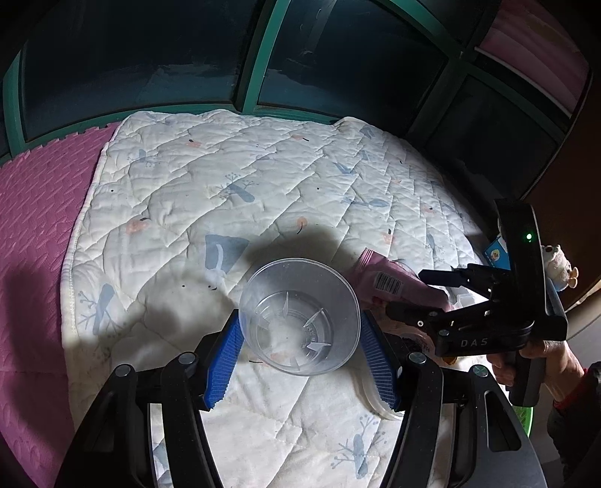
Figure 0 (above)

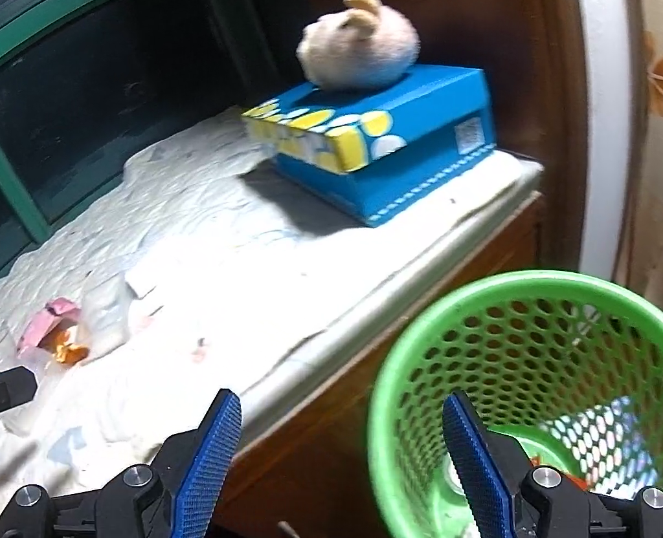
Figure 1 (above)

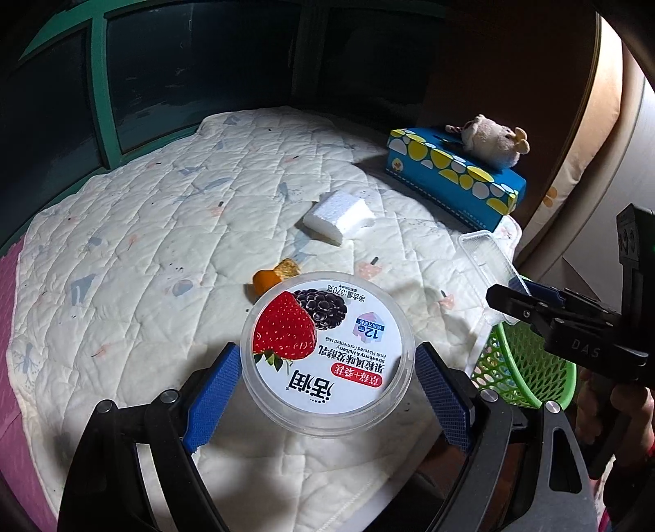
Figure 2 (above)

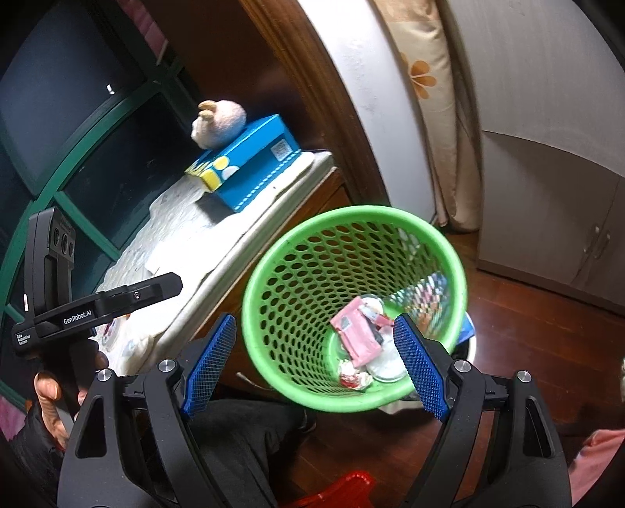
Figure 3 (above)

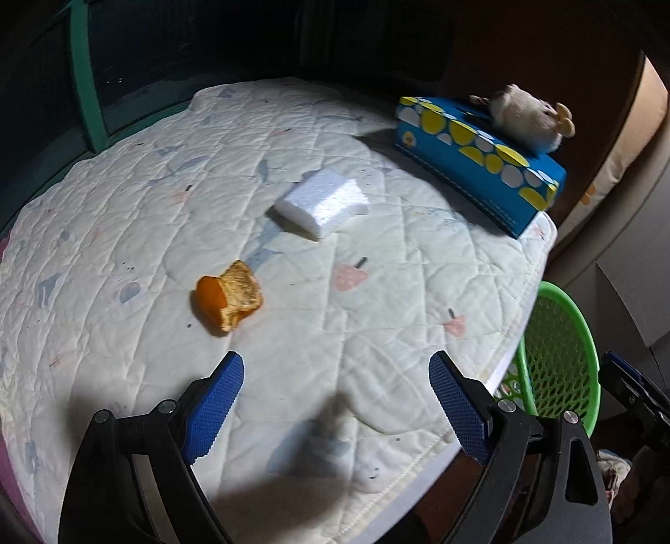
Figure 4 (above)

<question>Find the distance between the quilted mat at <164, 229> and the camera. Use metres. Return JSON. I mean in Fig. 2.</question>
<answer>{"value_m": 0.276}</answer>
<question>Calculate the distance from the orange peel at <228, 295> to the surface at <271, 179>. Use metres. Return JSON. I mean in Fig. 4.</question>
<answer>{"value_m": 0.165}</answer>
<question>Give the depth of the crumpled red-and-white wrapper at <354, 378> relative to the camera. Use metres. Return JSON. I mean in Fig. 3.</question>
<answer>{"value_m": 0.378}</answer>
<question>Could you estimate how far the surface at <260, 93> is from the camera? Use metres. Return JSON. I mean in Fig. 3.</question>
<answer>{"value_m": 0.346}</answer>
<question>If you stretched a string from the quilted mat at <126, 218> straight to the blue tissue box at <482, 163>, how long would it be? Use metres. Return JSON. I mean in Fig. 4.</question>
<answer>{"value_m": 0.413}</answer>
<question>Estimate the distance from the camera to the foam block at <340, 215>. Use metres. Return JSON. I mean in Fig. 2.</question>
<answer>{"value_m": 0.280}</answer>
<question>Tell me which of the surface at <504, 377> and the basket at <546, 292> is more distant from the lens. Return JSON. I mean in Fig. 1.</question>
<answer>{"value": "surface at <504, 377>"}</answer>
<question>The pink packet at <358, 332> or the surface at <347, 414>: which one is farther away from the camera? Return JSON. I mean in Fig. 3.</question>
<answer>{"value": "surface at <347, 414>"}</answer>
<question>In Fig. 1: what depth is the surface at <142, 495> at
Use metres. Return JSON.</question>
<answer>{"value_m": 0.065}</answer>
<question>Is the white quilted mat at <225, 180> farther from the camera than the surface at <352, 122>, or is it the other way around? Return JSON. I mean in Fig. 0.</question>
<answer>{"value": "surface at <352, 122>"}</answer>
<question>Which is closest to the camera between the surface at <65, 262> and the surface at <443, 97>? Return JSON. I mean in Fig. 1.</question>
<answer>{"value": "surface at <443, 97>"}</answer>
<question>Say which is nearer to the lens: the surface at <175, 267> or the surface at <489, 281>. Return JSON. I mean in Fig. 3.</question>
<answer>{"value": "surface at <175, 267>"}</answer>
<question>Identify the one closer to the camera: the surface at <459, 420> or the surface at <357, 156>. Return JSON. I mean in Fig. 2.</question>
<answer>{"value": "surface at <459, 420>"}</answer>
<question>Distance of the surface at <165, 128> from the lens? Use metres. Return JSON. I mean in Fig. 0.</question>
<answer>{"value_m": 0.310}</answer>
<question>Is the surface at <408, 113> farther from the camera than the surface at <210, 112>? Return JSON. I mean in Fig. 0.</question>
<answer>{"value": true}</answer>
